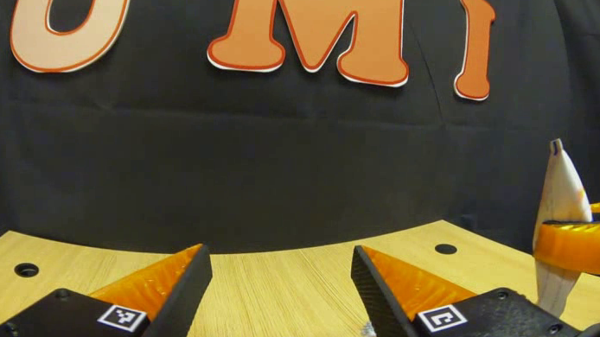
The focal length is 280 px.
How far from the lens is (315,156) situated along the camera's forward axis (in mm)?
520

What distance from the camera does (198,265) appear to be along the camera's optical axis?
0.128 m

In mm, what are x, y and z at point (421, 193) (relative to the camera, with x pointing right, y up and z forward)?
(314, -81, 669)

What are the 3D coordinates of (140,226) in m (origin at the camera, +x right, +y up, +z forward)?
(-0.298, -0.138, 0.455)

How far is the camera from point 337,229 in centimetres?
61.3

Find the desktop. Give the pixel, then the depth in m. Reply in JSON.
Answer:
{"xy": [265, 279], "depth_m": 0.485}

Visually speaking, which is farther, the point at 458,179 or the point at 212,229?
the point at 458,179

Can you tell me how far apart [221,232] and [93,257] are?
287mm

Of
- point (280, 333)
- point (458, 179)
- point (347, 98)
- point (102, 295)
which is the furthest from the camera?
point (458, 179)

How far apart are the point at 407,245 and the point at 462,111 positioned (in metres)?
0.404

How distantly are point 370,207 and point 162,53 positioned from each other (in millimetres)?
554

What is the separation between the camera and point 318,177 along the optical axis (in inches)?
21.13

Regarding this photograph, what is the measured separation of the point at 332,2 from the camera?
1.330ft

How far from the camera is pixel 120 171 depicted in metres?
0.404

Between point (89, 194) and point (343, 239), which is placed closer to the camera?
point (89, 194)

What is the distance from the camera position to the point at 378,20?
0.445 m

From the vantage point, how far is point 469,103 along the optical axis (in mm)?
611

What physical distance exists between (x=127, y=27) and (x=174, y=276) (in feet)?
1.384
